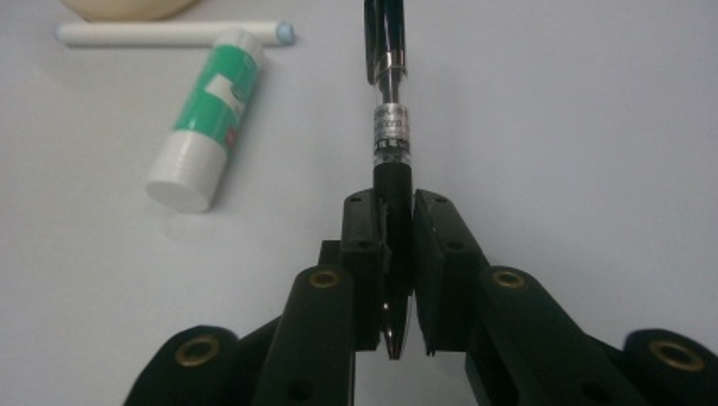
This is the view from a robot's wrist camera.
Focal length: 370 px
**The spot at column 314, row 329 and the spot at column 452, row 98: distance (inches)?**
Approx. 6.1 in

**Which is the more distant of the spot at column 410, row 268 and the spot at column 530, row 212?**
The spot at column 530, row 212

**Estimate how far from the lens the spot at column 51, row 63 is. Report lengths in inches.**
Approx. 8.7 in

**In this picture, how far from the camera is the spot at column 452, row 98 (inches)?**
Approx. 7.3 in

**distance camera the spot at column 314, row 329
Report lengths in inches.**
Approx. 2.4 in

